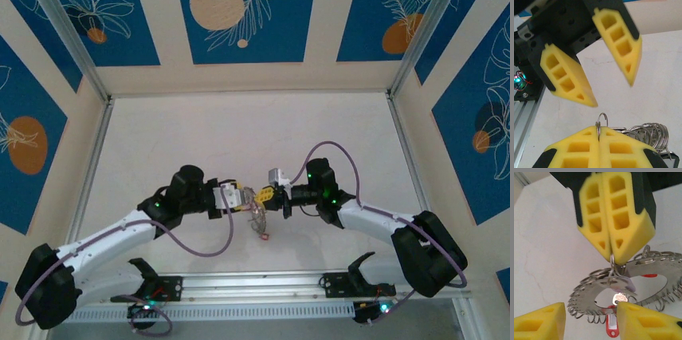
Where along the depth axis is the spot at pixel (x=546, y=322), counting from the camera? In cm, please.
6.4
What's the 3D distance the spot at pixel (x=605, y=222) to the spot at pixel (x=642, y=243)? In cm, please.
3.2
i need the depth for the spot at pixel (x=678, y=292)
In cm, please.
21.3
